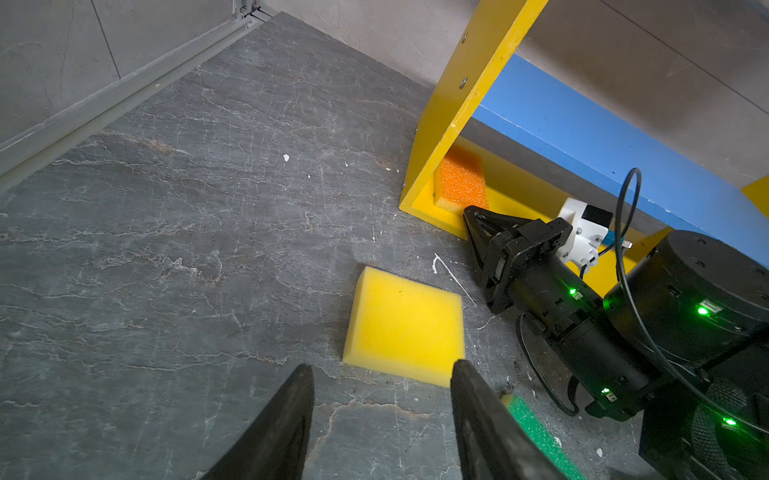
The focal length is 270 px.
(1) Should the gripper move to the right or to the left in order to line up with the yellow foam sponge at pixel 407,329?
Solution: right
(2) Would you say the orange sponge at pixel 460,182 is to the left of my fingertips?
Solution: nope
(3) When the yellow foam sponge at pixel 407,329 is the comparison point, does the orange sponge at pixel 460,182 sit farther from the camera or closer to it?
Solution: farther
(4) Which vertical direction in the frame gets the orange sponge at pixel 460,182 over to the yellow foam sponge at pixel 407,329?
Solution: down
